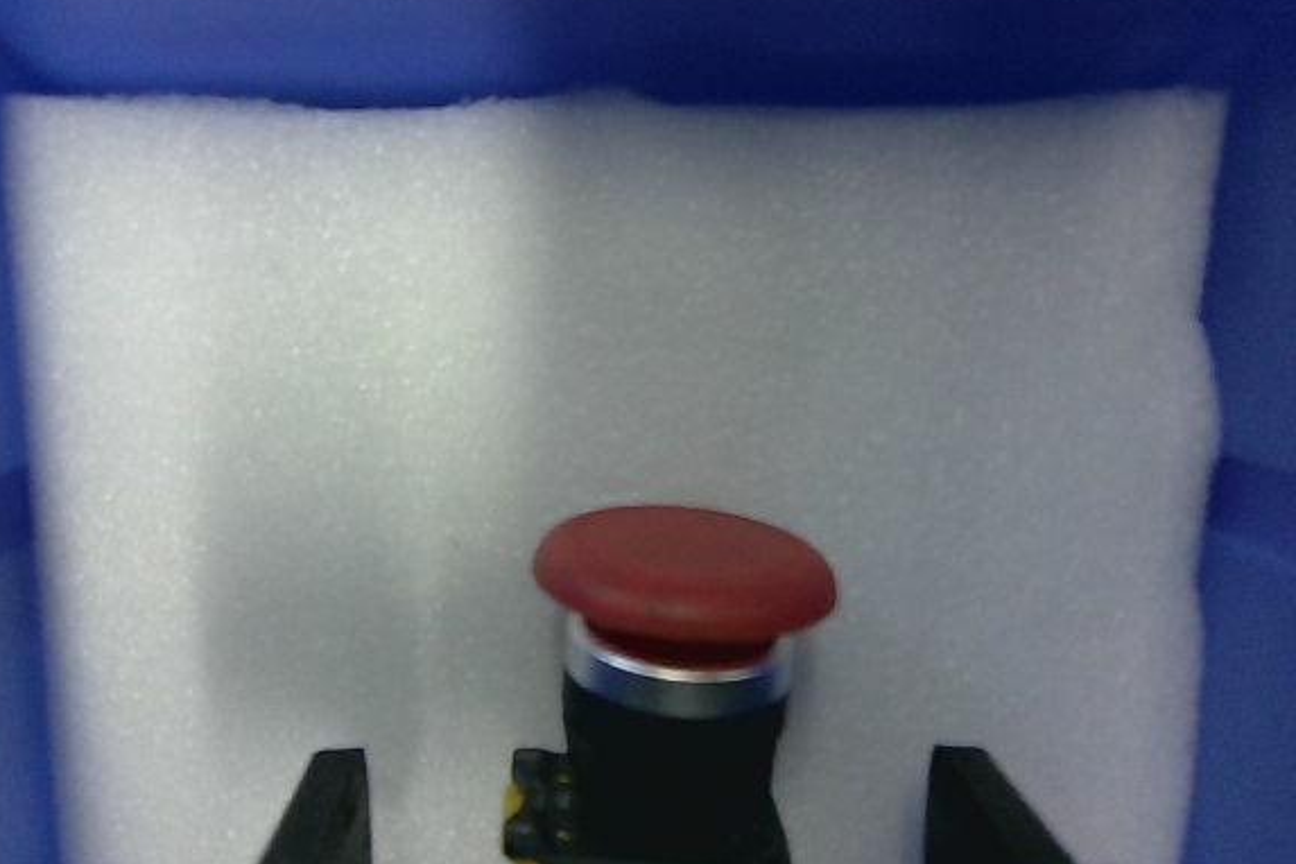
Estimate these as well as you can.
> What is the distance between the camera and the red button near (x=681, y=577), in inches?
Approx. 5 in.
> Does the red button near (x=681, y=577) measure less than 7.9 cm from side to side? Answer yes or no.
Yes.
